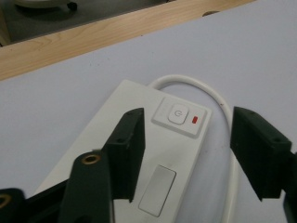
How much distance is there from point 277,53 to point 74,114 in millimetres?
244

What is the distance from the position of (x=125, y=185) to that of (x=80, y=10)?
1.71m

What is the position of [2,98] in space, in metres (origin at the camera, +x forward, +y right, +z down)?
(0.211, -0.143, -0.012)

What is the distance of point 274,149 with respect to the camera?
65 mm

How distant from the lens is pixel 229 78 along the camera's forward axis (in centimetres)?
21.5

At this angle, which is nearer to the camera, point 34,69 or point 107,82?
point 107,82

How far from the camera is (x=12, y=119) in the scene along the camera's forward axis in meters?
0.20

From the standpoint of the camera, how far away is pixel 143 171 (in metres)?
0.13

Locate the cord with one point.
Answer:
[221, 99]

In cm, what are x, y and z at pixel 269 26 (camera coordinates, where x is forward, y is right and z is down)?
(27.1, 17.3, -12.1)

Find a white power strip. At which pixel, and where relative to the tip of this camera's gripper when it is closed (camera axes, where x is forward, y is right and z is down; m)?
(156, 153), offset (0.029, -0.015, 0.022)

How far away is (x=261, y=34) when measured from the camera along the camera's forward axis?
0.26 m

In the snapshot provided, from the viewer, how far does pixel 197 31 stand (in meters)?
0.27

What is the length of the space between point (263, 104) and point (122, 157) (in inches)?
6.85

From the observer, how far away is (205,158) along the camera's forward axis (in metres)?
0.16

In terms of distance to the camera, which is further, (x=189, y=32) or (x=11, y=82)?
(x=189, y=32)

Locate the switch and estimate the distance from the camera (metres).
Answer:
[177, 114], 0.158 metres

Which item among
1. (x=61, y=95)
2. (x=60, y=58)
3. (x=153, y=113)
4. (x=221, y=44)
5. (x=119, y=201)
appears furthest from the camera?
(x=60, y=58)

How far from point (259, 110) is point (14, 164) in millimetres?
220

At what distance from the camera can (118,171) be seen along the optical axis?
7.5cm
